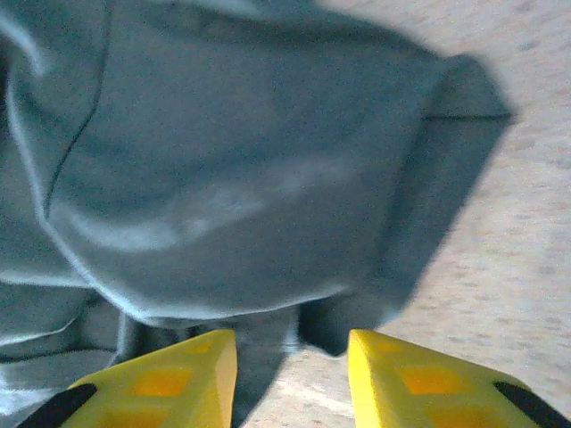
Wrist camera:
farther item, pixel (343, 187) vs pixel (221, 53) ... Pixel (221, 53)
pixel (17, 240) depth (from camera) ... 0.17 m
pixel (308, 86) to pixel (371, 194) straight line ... 0.06 m
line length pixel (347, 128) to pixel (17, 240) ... 0.17 m
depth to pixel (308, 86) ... 0.17 m
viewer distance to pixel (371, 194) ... 0.15 m
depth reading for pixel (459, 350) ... 0.16 m
